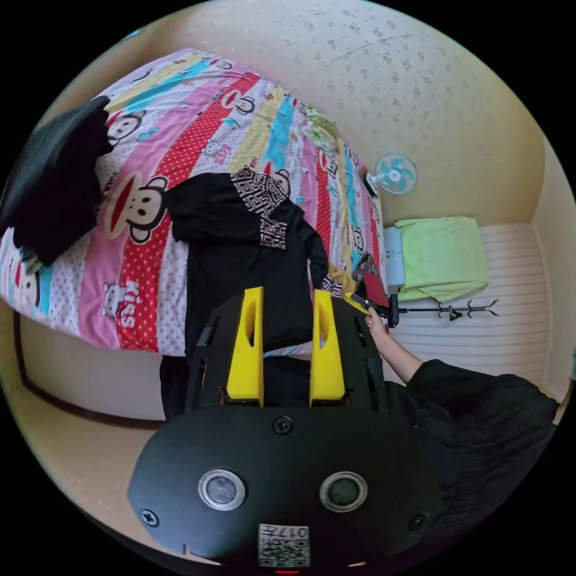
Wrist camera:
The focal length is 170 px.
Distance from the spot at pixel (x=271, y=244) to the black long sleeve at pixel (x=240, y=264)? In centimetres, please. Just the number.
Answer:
13.5
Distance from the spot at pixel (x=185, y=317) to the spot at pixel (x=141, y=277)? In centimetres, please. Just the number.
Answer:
14.8
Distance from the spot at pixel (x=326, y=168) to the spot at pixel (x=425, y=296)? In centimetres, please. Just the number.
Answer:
191.8
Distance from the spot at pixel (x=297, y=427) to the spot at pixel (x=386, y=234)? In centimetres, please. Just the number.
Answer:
252.4
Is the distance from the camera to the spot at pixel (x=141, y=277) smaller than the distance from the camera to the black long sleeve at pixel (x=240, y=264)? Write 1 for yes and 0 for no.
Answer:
1
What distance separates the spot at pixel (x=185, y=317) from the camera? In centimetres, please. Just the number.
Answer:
37.5
